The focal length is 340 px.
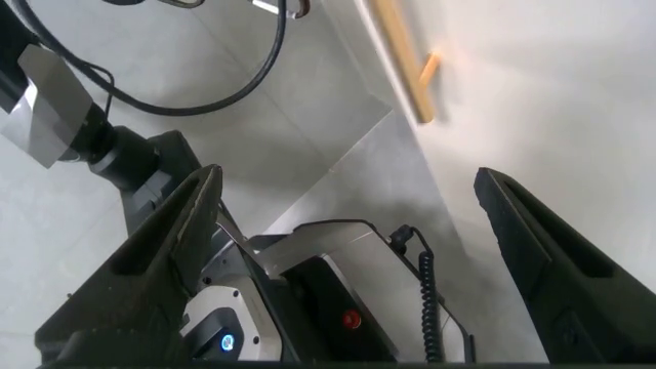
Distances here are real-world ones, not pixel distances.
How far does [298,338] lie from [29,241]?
26.34 inches

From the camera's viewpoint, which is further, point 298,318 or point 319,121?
point 319,121

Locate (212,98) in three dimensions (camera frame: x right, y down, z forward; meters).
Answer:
(-0.251, -0.189, 0.743)

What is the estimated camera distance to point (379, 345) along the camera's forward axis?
20.71 inches

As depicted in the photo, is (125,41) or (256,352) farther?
(125,41)

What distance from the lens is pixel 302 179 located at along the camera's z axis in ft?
3.34

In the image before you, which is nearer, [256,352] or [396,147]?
[256,352]

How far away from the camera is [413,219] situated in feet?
3.04

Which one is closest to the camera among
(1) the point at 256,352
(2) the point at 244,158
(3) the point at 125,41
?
(1) the point at 256,352

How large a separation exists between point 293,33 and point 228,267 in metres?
0.53

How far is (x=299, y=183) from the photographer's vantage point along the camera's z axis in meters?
1.02

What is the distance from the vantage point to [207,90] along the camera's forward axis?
0.73m

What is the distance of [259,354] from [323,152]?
69.5 centimetres

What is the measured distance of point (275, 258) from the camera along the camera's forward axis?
687 millimetres

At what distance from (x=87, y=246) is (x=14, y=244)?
123mm

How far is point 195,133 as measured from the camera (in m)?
0.78

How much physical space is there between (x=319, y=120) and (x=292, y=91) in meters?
0.12

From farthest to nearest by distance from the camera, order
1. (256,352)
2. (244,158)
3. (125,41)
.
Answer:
(244,158) > (125,41) > (256,352)

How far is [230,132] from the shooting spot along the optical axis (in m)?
0.82

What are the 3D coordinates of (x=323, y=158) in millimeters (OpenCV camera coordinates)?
(-8, -76, 993)

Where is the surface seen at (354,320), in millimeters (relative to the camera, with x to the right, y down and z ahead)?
(47, 228, 558)

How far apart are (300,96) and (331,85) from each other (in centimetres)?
8.4

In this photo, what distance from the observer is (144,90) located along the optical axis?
0.67m
